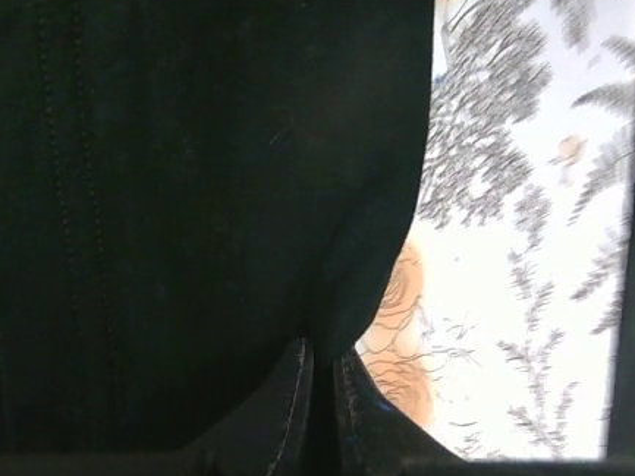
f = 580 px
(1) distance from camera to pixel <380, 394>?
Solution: 0.103 m
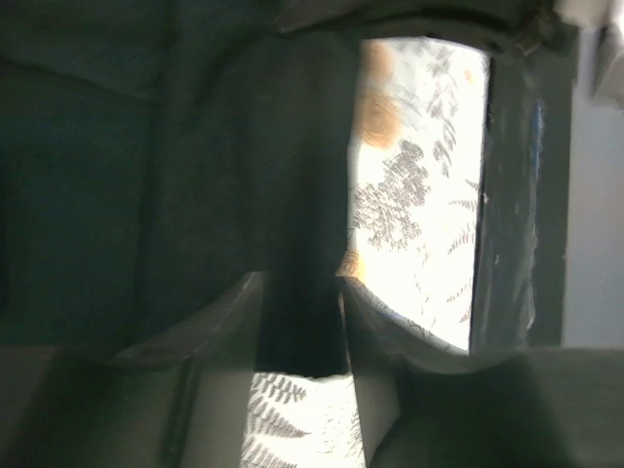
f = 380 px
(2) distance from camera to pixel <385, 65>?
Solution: 0.266 m
